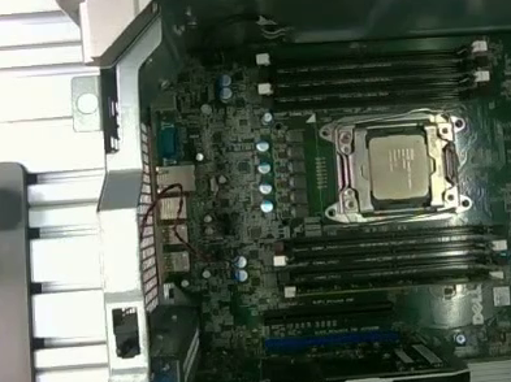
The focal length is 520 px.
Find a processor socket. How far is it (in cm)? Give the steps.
Pixel: (397, 166)
Edge pixels: (337, 171), (456, 163)
Apparent size = sqrt((456 - 337)^2 + (171 - 163)^2) = 119 px
Actual size ≈ 8.3 cm
Depth = focal length * actual size / apparent size = 520 * 8.3 / 119 = 36.3 cm
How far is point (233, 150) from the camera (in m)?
0.359
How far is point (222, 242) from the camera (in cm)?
35.6
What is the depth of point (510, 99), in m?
0.364
